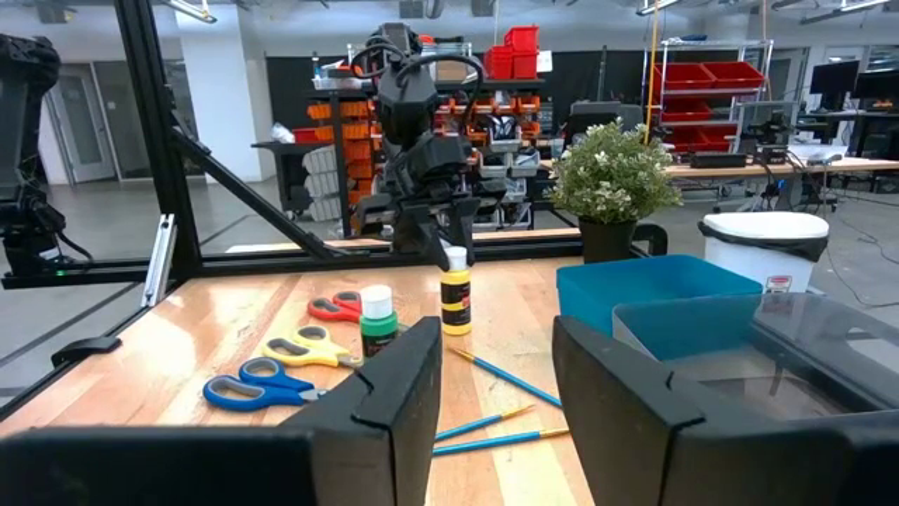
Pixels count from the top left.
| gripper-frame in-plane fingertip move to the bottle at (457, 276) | 0.6cm left / 13.9cm down |
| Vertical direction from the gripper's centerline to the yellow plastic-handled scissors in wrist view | down |
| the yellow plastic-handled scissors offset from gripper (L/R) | 16.3cm left |
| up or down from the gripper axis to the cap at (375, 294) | down |
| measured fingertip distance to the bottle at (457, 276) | 39.1cm |
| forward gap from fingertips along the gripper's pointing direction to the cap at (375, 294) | 26.1cm |
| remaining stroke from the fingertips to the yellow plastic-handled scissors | 32.6cm |
